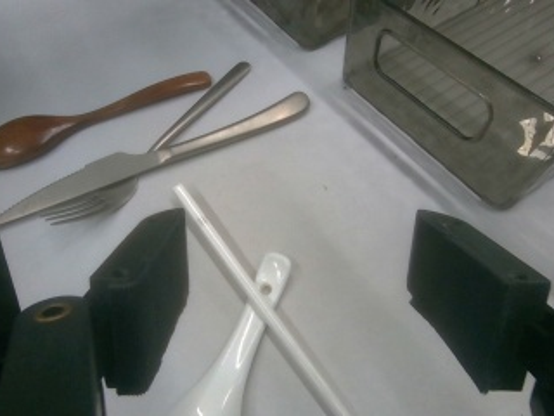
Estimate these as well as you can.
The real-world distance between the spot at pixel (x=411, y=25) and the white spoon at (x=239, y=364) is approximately 20 cm.
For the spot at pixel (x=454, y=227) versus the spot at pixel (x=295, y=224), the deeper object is the spot at pixel (x=295, y=224).
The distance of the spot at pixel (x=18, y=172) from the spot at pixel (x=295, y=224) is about 20 cm.
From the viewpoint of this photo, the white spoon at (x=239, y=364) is 18 cm away.
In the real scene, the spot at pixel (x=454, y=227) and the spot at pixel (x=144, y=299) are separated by 7 cm, point to point.
